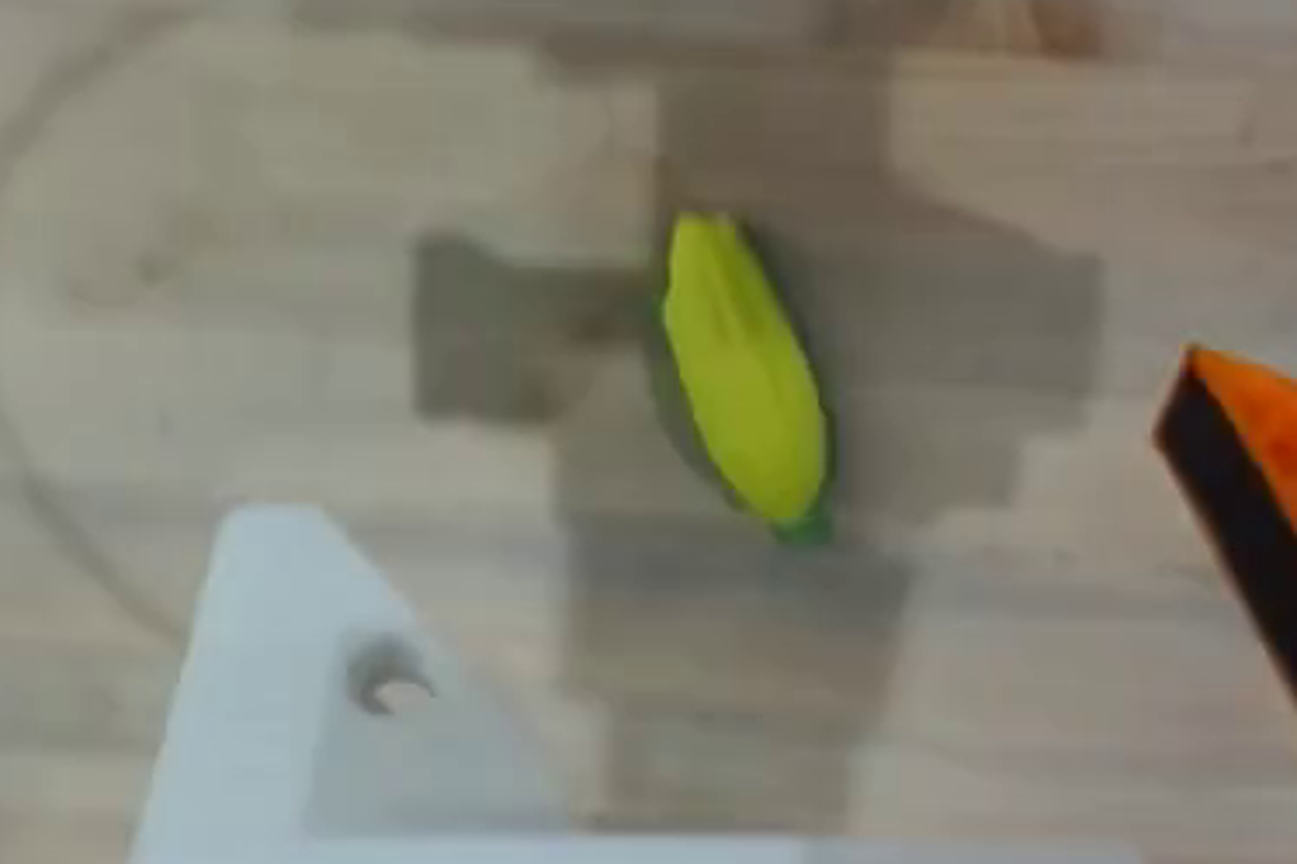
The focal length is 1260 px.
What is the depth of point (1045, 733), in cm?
37.1
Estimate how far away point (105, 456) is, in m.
0.36
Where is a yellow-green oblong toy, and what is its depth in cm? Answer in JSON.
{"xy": [743, 376], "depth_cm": 32.2}
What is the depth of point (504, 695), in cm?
36.9
